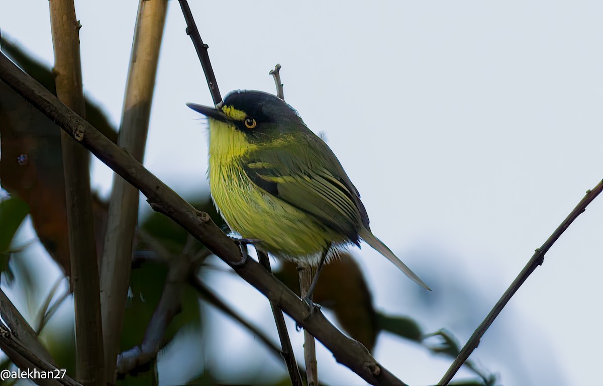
Q1. Please give distance of point (x=196, y=329) from the bird at (x=284, y=182).
(A) 0.087m (B) 0.060m
A1. B

Q2. Camera distance of point (x=326, y=294)?
(A) 0.142m (B) 0.307m
A2. B

Q3. Point (x=284, y=148) is how far from point (x=18, y=120)?
(A) 0.095m (B) 0.064m (C) 0.043m (D) 0.140m
A3. A

